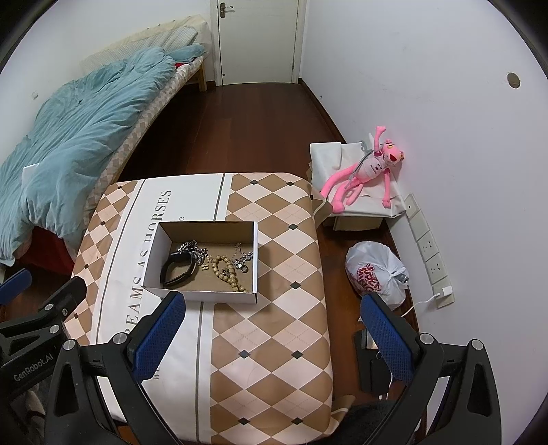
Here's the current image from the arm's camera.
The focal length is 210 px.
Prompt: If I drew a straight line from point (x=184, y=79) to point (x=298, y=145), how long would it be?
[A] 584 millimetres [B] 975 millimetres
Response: B

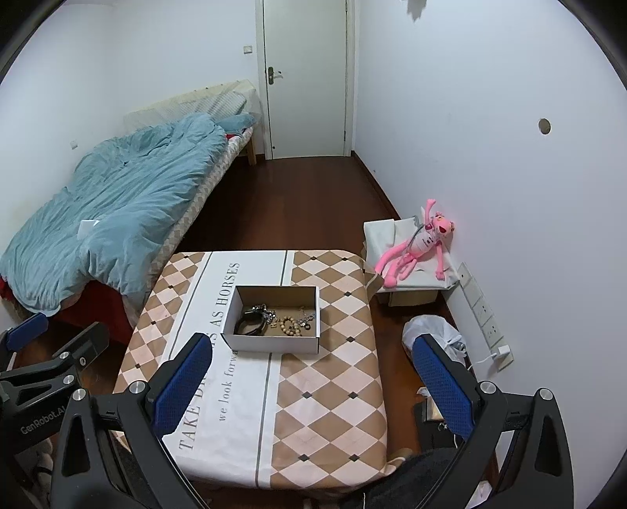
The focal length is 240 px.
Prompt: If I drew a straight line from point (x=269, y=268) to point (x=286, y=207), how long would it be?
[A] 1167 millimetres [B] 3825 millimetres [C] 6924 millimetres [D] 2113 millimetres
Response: A

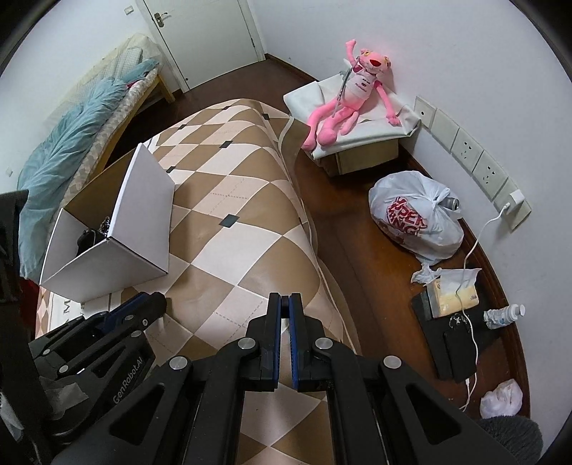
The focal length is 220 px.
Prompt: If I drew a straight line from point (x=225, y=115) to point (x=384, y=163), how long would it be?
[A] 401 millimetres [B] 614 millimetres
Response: B

